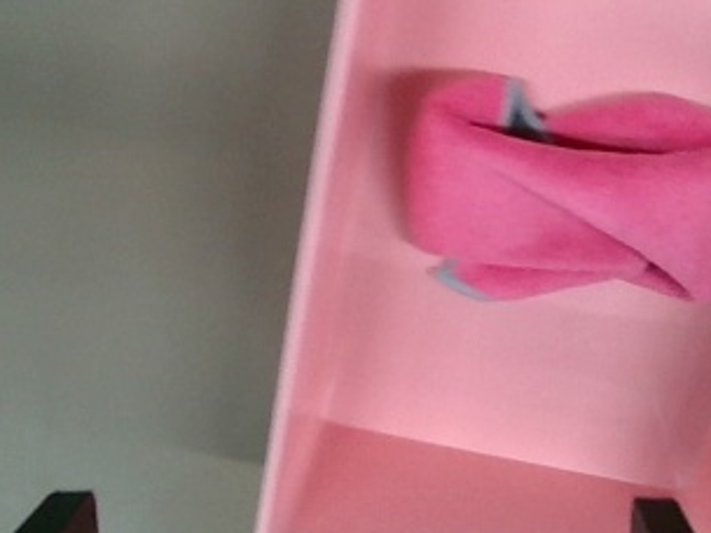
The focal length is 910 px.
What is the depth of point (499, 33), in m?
0.428
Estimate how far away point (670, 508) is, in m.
0.142
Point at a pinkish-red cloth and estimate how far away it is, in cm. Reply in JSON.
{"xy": [649, 190], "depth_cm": 39.6}
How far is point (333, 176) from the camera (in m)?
0.374
